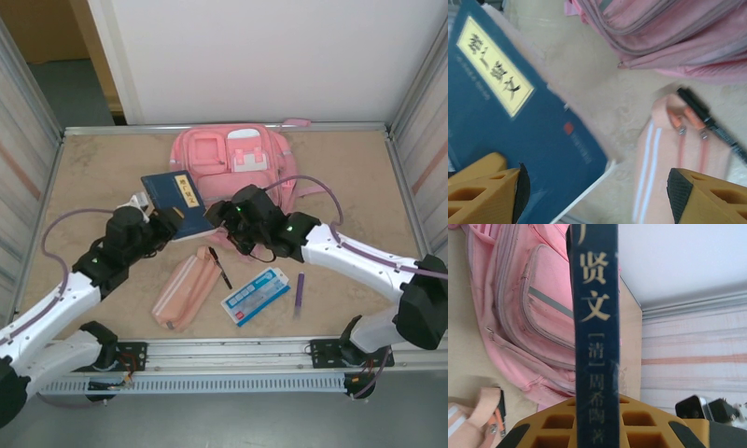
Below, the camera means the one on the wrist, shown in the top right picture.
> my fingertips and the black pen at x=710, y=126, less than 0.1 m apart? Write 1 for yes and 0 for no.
0
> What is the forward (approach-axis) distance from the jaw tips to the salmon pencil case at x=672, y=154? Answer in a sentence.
The approach-axis offset between the TCP and the salmon pencil case at x=672, y=154 is 0.136 m.
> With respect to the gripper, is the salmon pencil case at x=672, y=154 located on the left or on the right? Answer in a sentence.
With the gripper as reference, the salmon pencil case at x=672, y=154 sits to the right.
